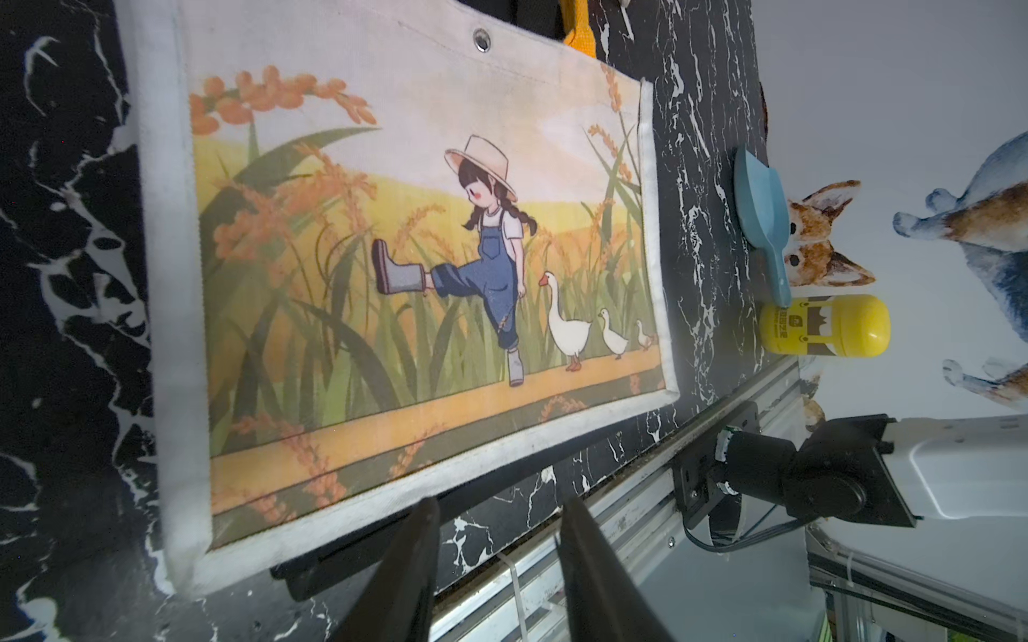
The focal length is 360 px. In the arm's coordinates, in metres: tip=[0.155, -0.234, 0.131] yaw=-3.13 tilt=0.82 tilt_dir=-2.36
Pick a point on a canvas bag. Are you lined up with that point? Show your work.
Canvas bag: pixel (337, 402)
Going straight down, the gripper lands at: (379, 438)
Gap right in the picture ≈ -0.020 m
Gap up in the picture ≈ 0.018 m
Picture right, in the arm's axes = (cos(yaw), sin(yaw)) = (cos(-3.13), sin(-3.13)) = (-1.000, -0.012)
Picture up, in the arm's axes = (-sin(yaw), cos(yaw)) = (0.012, -1.000)
Move = gap right × picture right + gap up × picture up = -0.020 × (-1.000, -0.012) + 0.018 × (0.012, -1.000) = (0.020, -0.018) m
Target = tip + move = (0.155, -0.234) + (0.020, -0.018) = (0.175, -0.252) m
Length of the move = √(0.020² + (-0.018)²) = 0.027 m
Lined up (within 0.02 m)? 0.027 ≥ 0.02, so no
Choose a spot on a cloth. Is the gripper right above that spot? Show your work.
Cloth: pixel (487, 279)
Going straight down, the gripper lands at: (379, 438)
Gap right in the picture ≈ 0.062 m
Gap up in the picture ≈ 0.077 m
Picture right, in the arm's axes = (cos(yaw), sin(yaw)) = (cos(-3.13), sin(-3.13)) = (-1.000, -0.012)
Picture up, in the arm's axes = (-sin(yaw), cos(yaw)) = (0.012, -1.000)
Move = gap right × picture right + gap up × picture up = 0.062 × (-1.000, -0.012) + 0.077 × (0.012, -1.000) = (-0.061, -0.078) m
Target = tip + move = (0.155, -0.234) + (-0.061, -0.078) = (0.094, -0.312) m
Length of the move = √((-0.061)² + (-0.078)²) = 0.099 m
Lined up (within 0.02 m)? 0.099 ≥ 0.02, so no
